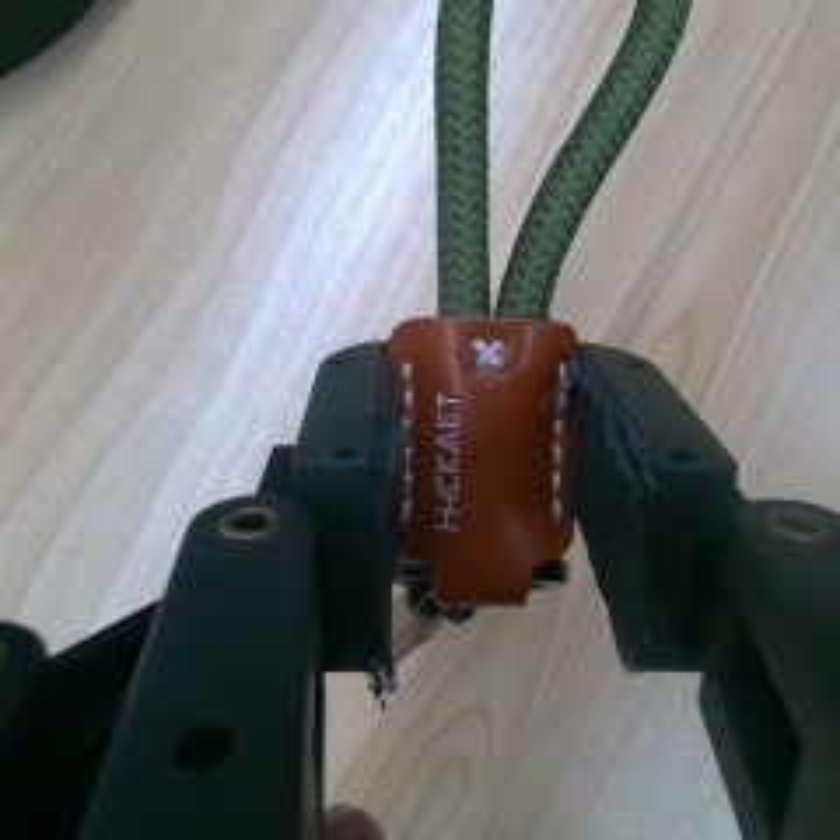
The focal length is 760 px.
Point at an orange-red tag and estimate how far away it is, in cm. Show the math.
Pixel: (481, 376)
Edge pixels: (483, 320), (483, 603)
Apparent size = 603 − 320 = 283 px
Physical size ≈ 3.5 cm
Distance = focal length × physical size / apparent size = 760 × 3.5 / 283 = 9.4 cm
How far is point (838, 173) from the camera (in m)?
0.211
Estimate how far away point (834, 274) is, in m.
0.209
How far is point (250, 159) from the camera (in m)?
0.209
